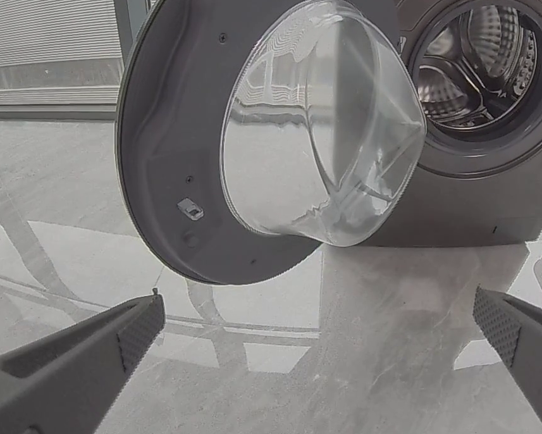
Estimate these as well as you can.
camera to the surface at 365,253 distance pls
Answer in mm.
835mm.

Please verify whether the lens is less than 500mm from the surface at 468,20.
Nope.

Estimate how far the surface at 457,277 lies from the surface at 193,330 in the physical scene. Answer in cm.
62.3cm.

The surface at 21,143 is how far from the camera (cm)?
132.8cm.

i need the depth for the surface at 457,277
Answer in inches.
29.4in.

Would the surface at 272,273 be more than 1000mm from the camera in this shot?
Nope.

